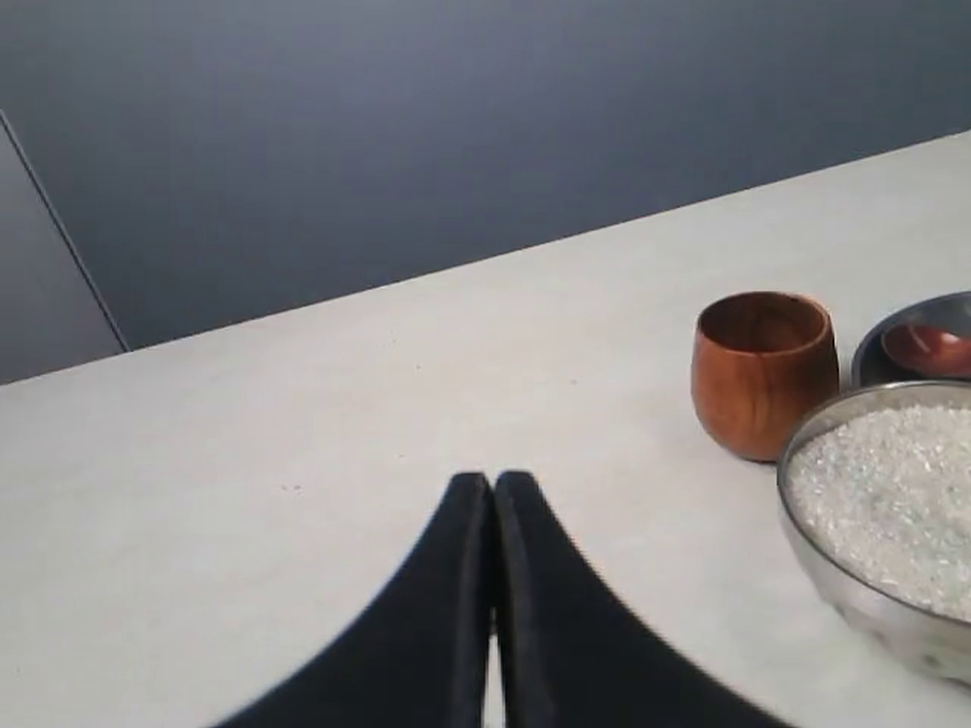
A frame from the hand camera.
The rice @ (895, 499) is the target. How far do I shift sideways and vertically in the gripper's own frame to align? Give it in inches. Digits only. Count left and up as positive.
-6.6, -4.0
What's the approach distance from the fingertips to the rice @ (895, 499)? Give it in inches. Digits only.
6.5
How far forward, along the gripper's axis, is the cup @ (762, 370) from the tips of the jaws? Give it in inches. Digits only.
9.5
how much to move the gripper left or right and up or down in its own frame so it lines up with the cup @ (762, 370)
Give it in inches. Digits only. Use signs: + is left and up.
-5.4, -3.0
